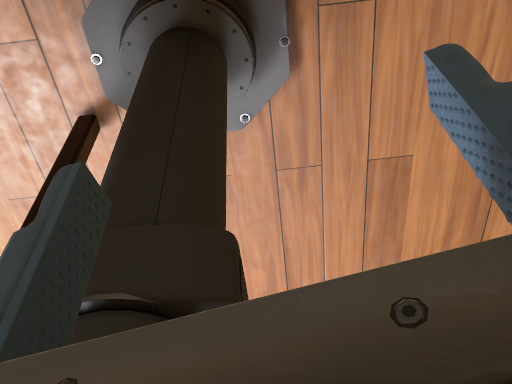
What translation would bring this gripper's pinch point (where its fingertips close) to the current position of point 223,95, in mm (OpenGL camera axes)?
(-56, 152, -685)

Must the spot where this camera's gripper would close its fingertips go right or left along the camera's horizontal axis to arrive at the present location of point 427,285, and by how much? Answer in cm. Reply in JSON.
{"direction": "right", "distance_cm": 2.4}

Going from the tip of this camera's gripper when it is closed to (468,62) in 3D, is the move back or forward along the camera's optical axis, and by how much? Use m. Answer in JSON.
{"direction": "back", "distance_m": 0.029}

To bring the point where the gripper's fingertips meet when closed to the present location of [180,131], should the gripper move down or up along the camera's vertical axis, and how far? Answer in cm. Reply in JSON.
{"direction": "up", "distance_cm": 6.3}

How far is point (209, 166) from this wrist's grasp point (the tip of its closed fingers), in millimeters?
470

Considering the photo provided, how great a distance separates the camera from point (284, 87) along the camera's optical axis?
1.199 meters

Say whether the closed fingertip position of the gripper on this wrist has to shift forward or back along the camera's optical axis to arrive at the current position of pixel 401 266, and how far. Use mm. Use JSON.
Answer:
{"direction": "back", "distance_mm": 86}

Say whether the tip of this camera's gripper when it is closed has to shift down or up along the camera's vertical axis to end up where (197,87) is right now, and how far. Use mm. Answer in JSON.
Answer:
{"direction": "up", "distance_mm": 148}

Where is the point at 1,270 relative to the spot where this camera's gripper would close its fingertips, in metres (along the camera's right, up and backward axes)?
(-0.064, -0.039, 0.031)

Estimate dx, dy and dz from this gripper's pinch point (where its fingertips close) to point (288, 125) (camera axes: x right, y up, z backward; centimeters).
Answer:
(8.8, 15.9, -111.3)

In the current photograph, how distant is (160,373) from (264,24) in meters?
1.065

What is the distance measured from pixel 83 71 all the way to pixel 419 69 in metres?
0.826

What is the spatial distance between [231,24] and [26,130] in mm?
644

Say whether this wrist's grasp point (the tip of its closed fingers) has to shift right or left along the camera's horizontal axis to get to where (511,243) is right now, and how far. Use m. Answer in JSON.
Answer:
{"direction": "right", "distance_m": 0.036}

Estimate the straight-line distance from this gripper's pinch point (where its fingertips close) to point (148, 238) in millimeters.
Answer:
302

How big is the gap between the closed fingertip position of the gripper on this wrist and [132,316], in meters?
0.276

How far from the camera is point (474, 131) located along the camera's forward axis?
0.364ft

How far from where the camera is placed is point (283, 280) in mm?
1641

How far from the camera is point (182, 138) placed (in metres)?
0.626

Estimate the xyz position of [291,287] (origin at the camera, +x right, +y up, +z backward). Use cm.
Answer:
(12.4, -33.5, -166.5)
